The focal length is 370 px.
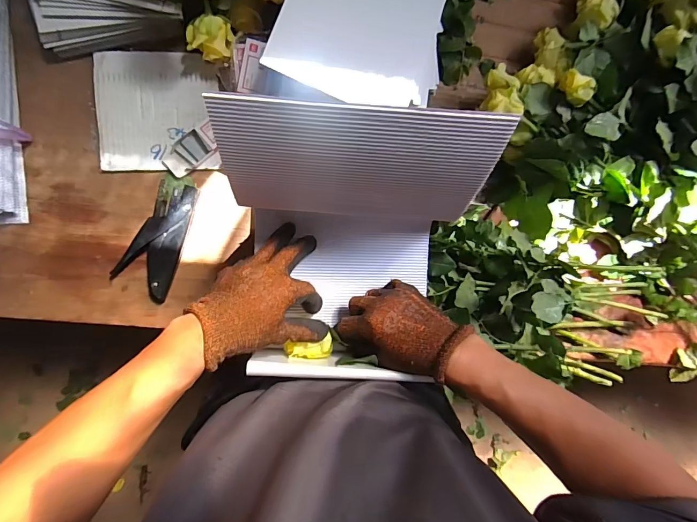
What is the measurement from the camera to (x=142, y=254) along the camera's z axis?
0.491m

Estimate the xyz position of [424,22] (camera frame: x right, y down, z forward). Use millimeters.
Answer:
(85, -268, 408)

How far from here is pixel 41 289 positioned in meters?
0.483

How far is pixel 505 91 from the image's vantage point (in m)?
0.472

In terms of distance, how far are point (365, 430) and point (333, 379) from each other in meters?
0.075

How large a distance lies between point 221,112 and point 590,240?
583 millimetres

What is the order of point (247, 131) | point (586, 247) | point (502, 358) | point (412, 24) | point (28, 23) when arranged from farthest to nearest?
point (586, 247)
point (28, 23)
point (412, 24)
point (502, 358)
point (247, 131)

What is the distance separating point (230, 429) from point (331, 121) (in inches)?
10.49

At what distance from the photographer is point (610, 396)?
5.198 ft

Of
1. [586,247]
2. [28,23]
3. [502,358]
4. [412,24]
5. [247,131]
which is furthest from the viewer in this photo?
[586,247]

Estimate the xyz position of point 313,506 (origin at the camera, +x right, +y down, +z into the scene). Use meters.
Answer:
(-0.022, 0.154, 0.232)

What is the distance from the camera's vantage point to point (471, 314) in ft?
1.566

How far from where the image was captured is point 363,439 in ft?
0.998

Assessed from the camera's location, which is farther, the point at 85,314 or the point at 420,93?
the point at 85,314

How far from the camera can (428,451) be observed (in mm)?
297

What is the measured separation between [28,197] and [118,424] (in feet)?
1.241

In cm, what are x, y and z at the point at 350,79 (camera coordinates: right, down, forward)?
(0.2, -19.4, 38.9)

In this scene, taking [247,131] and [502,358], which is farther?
[502,358]

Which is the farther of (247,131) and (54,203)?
(54,203)

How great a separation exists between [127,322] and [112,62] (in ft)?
1.139

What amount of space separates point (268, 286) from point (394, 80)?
0.257m

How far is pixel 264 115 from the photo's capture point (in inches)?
10.67

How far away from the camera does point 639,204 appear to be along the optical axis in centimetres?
52.3
